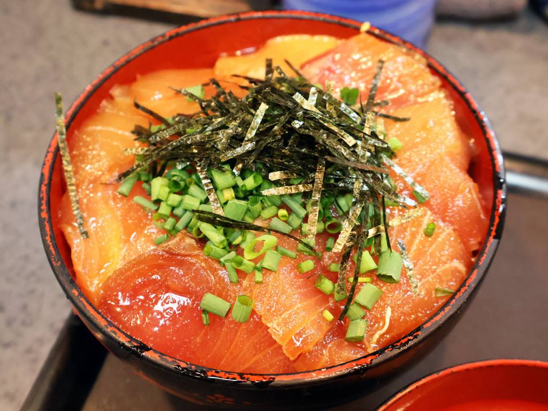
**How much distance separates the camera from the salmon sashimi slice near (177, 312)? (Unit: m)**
0.198

